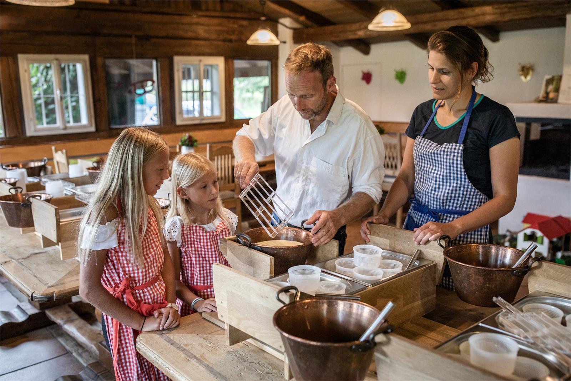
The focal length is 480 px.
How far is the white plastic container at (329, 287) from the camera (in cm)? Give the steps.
Edges: (318, 286), (345, 288)
True size ≈ 7.2 cm
Size in the image = √((345 − 318)² + (288 − 286)²) = 27 px
Depth = focal length × true size ÷ size in the image = 480 × 7.2 ÷ 27 = 128.0 cm
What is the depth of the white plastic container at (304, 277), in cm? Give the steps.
Edges: (287, 279), (319, 279)
True size ≈ 8.3 cm
Size in the image = 319 − 287 = 32 px
Depth = focal length × true size ÷ size in the image = 480 × 8.3 ÷ 32 = 124.5 cm
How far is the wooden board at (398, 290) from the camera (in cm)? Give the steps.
Edges: (360, 300), (435, 267)
True size ≈ 22.2 cm
Size in the image = √((435 − 360)² + (300 − 267)²) = 82 px
Depth = focal length × true size ÷ size in the image = 480 × 22.2 ÷ 82 = 130.0 cm
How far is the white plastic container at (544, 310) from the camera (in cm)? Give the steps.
Edges: (522, 306), (562, 319)
True size ≈ 10.1 cm
Size in the image = √((562 − 522)² + (319 − 306)²) = 42 px
Depth = focal length × true size ÷ size in the image = 480 × 10.1 ÷ 42 = 115.4 cm
